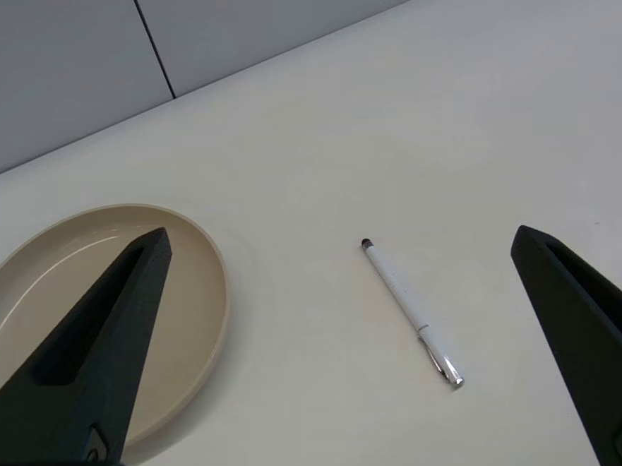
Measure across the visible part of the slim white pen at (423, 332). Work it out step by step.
Real span ≈ 14.3 cm
Edges: (364, 238), (458, 387)
Span in the image = sqrt((458 - 364)^2 + (387 - 238)^2) = 176 px
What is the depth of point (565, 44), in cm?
51.7
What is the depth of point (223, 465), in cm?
30.9
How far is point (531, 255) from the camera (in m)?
0.112
